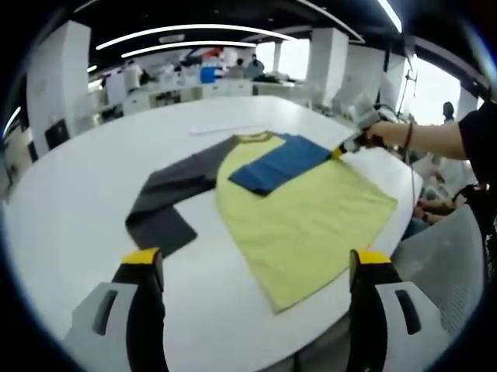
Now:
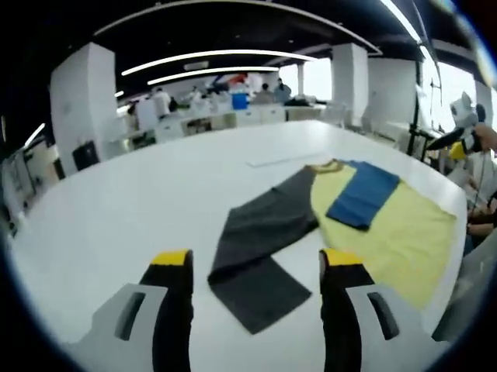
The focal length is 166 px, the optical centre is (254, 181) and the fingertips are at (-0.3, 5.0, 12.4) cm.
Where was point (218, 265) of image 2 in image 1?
[134, 212]
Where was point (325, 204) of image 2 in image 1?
[232, 168]
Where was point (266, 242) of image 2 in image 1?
[171, 195]
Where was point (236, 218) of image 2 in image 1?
[155, 178]
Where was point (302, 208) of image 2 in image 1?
[206, 170]
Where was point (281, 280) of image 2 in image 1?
[175, 224]
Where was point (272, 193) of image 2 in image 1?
[191, 158]
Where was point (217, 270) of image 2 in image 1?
[132, 215]
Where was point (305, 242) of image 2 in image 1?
[201, 197]
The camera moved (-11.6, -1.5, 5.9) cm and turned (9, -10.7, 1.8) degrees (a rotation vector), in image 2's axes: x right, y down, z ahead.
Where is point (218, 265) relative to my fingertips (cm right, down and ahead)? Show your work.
In image 1: (134, 212)
Lens distortion: too large to triangulate
Depth ≈ 19.8 cm
Right of the camera ≈ -4.8 cm
Down from the camera ≈ 11.3 cm
Offset = (right, down, depth) - fingertips = (-4.8, 11.3, 19.8) - (-0.3, 5.0, 12.4) = (-4.5, 6.3, 7.4) cm
Between the fingers? no
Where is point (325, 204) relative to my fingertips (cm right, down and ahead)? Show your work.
In image 1: (232, 168)
Lens distortion: too large to triangulate
Depth ≈ 30.0 cm
Right of the camera ≈ 14.0 cm
Down from the camera ≈ 4.4 cm
Offset = (right, down, depth) - fingertips = (14.0, 4.4, 30.0) - (-0.3, 5.0, 12.4) = (14.3, -0.6, 17.6) cm
Between the fingers? no
